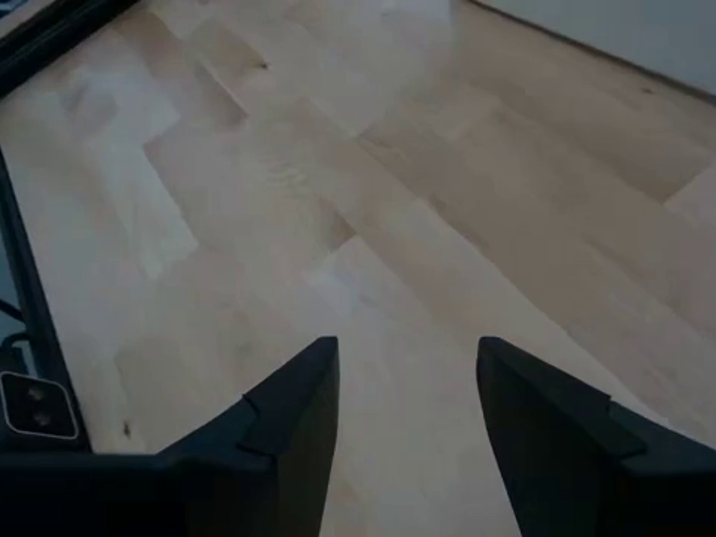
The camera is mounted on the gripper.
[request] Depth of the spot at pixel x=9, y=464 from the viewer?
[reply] 3.5 cm.
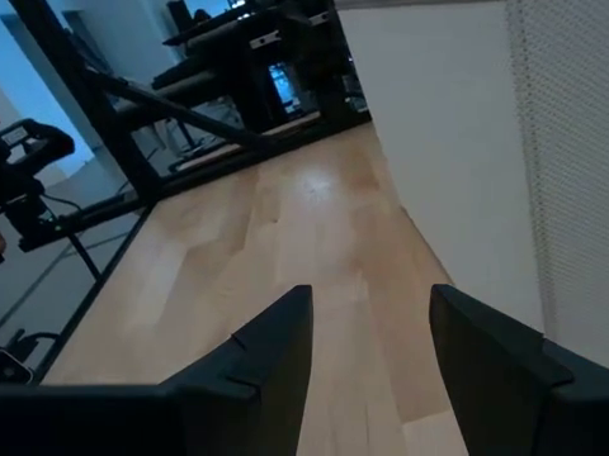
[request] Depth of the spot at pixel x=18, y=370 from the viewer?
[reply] 43.5 cm.
